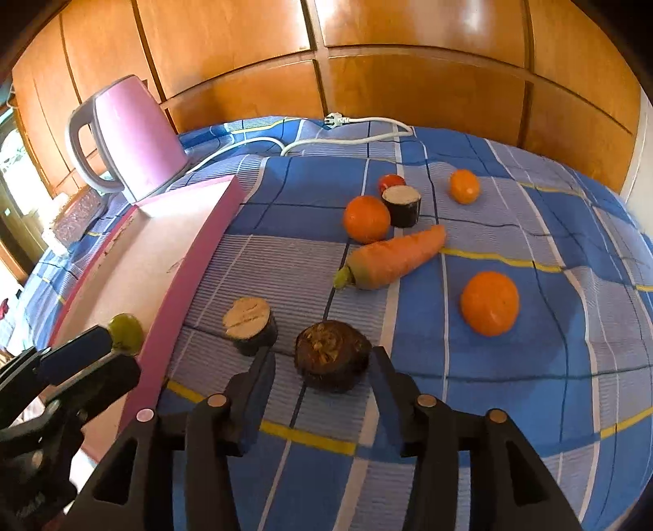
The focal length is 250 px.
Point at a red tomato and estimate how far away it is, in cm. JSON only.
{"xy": [391, 179], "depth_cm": 22.1}
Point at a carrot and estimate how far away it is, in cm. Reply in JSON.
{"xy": [377, 264], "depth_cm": 15.3}
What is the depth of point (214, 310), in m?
0.175
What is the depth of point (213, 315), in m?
0.172
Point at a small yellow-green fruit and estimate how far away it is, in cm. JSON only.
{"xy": [125, 331], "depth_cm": 14.0}
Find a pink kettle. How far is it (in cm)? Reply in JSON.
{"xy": [143, 155], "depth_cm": 29.2}
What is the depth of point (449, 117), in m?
0.328
